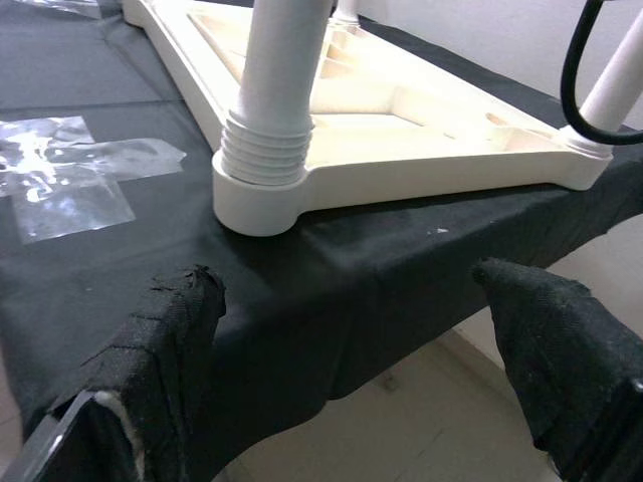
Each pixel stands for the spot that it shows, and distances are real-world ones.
Q1. Any idea how far pixel (531, 402) is from pixel (208, 93)?
A1. about 26 centimetres

Q2. Any idea how far pixel (361, 289) is from pixel (258, 179)?
A2. about 8 centimetres

Q3. Any idea how far pixel (408, 204) is from pixel (516, 228)?
A3. about 11 centimetres

Q4. From this vantage point, how far off is pixel (189, 415)?
A4. about 8 centimetres

Q5. What's the distance from my viewpoint to pixel (361, 289)?
A5. about 23 centimetres

Q6. Which of pixel (258, 179) and pixel (531, 402) is at the front, depth-wise?
A6. pixel (531, 402)

